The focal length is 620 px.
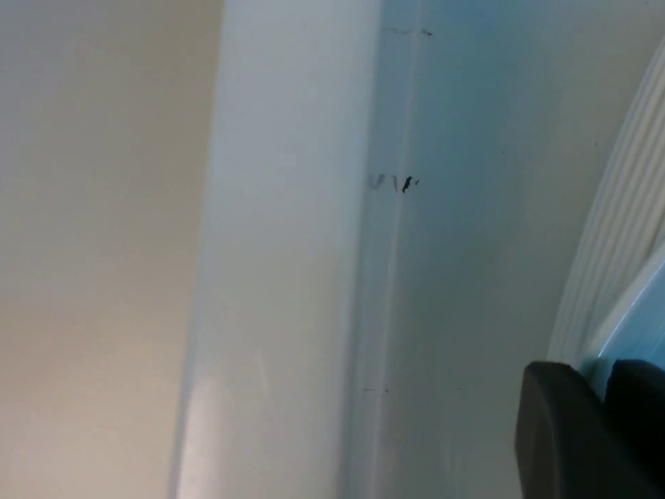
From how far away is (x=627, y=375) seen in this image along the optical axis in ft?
0.35

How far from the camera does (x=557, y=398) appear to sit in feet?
0.33

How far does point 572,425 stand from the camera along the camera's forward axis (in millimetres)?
94

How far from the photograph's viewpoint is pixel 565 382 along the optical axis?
0.11 m

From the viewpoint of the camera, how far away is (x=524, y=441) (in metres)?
0.11
